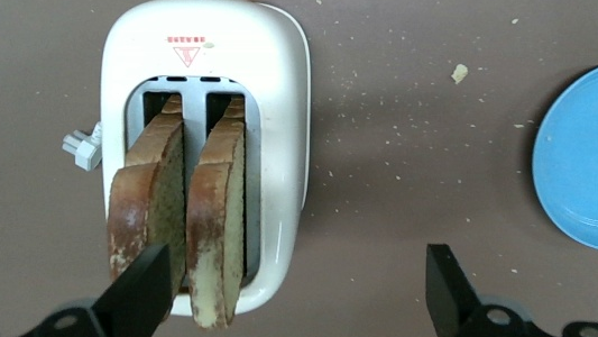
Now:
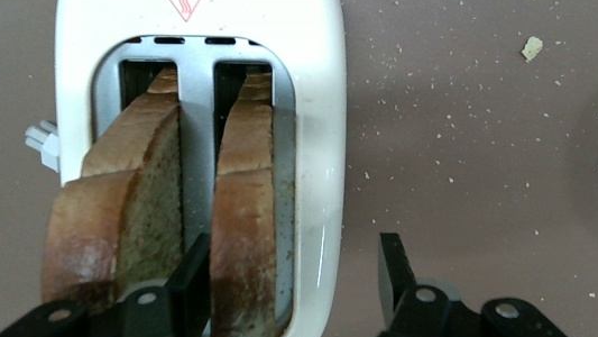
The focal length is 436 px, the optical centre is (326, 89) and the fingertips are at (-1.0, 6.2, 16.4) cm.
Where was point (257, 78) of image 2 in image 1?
[238, 101]
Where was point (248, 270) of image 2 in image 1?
[207, 218]
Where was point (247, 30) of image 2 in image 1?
[228, 73]
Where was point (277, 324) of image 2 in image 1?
[248, 272]
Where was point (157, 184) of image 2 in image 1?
[169, 173]
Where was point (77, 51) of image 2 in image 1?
[116, 86]
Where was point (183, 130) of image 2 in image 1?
[185, 138]
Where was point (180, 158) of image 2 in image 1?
[183, 157]
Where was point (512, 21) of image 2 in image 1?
[443, 52]
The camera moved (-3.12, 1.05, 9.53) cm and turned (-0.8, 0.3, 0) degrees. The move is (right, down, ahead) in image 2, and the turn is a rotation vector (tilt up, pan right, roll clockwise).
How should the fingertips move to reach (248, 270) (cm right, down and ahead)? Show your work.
Match in image 1: (207, 218)
Lens distortion: small
With the camera's turn undone = (207, 218) rotated by (0.8, -0.3, 0) degrees = (205, 212)
Shift in y = 212 - 270 = -58 px
Pixels from centre = 212 - 89 = 123 px
Depth = (focal length · move down - pixels from centre · move ahead) / shift = (436 · 1.05 - 123 · 9.53) / (-58) = (457.8 - 1172.19) / (-58) = -714.39 / (-58) = 12.3 cm
Right of the camera = (x - centre x) · depth / focal length = (248 - 326) · 12.3 / 436 = -2.2 cm
Down from the camera = (y - centre y) · depth / focal length = (270 - 89) · 12.3 / 436 = 5.1 cm
From the fingertips = (right, down, depth) - fingertips = (-2.2, 5.1, 12.3) - (-1.0, 6.2, 16.4) = (-1.2, -1.1, -4.1) cm
Would the fingertips close on that exact spot? maybe
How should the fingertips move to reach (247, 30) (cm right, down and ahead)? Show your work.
Match in image 1: (228, 73)
Lens distortion: small
With the camera's turn undone = (228, 73) rotated by (0.8, -0.3, 0) degrees = (226, 67)
Shift in y = 67 - 30 = 37 px
Pixels from centre = 67 - 89 = -22 px
Depth = (focal length · move down - pixels from centre · move ahead) / shift = (436 · 1.05 - (-22) · 9.53) / 37 = (457.8 - (-209.66)) / 37 = 667.46 / 37 = 18.0 cm
Right of the camera = (x - centre x) · depth / focal length = (247 - 326) · 18.0 / 436 = -3.3 cm
Down from the camera = (y - centre y) · depth / focal length = (30 - 89) · 18.0 / 436 = -2.4 cm
From the fingertips = (right, down, depth) - fingertips = (-3.3, -2.4, 18.0) - (-1.0, 6.2, 16.4) = (-2.3, -8.6, 1.6) cm
Would the fingertips close on that exact spot? no
